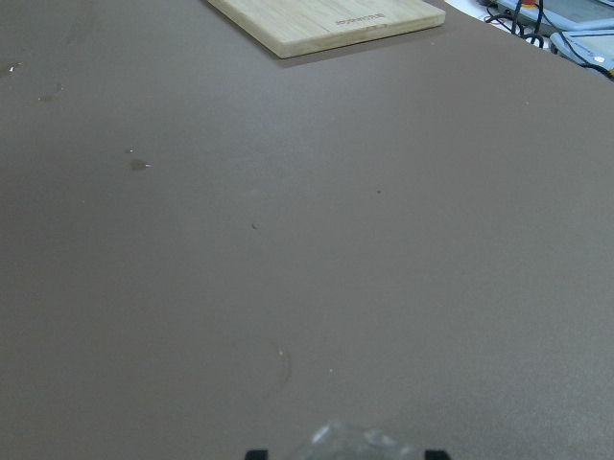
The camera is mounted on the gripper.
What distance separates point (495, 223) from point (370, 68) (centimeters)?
23.9

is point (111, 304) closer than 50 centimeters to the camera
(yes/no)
yes

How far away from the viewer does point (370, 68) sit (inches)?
18.3

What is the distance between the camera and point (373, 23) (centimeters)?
50.9

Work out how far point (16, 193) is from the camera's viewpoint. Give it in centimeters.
29.7

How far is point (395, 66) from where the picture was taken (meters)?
0.471

